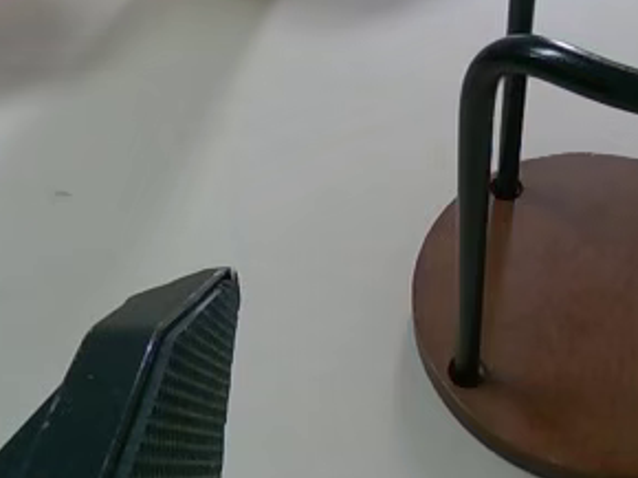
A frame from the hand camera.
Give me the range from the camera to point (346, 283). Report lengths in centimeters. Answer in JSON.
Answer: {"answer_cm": 26.0}
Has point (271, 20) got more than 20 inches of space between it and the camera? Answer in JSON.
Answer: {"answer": false}
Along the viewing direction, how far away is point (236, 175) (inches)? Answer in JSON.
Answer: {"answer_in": 11.5}
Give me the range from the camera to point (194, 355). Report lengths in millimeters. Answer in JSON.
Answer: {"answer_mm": 86}
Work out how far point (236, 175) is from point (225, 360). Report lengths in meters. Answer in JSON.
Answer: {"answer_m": 0.197}
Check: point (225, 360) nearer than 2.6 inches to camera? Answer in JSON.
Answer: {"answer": false}
